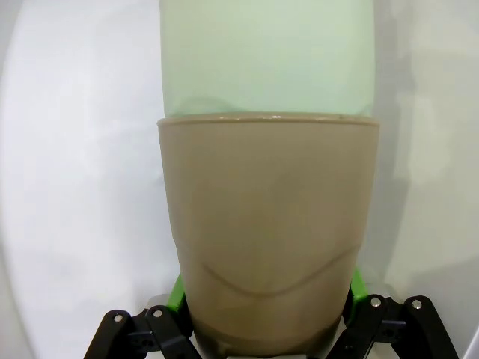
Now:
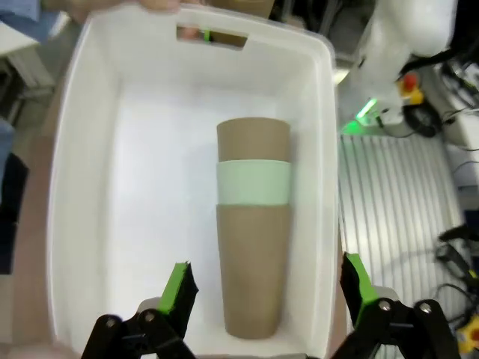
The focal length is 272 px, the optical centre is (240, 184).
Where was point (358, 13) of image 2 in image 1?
out of view
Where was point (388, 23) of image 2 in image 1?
out of view
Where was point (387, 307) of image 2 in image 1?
on the gripper
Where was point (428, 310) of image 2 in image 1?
on the gripper
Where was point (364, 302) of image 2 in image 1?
on the gripper
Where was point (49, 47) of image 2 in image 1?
out of view
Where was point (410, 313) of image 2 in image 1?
on the gripper
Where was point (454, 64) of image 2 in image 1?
out of view
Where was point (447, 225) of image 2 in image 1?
out of view
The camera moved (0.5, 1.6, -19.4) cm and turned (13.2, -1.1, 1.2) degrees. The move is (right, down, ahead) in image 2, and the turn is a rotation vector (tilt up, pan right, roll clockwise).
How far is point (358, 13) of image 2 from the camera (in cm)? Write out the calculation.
Same point in image 1: out of view, so can't triangulate
Depth ≈ 174.9 cm
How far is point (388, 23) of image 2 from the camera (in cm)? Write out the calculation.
Same point in image 1: out of view, so can't triangulate
Depth ≈ 45.3 cm
